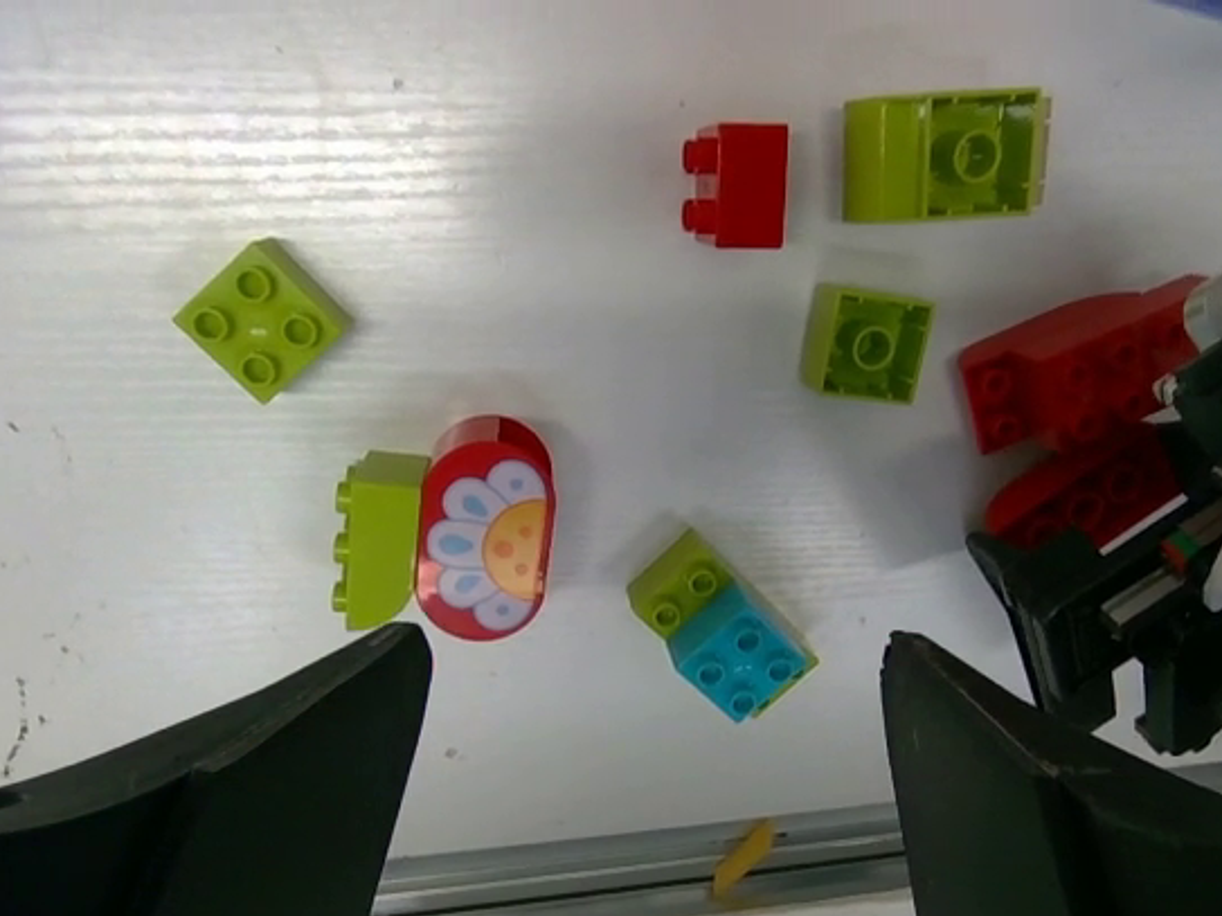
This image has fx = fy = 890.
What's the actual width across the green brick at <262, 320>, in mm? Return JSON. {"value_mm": 34}
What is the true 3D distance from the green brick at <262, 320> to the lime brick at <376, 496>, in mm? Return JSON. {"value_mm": 56}
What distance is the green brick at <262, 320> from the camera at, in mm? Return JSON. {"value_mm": 238}
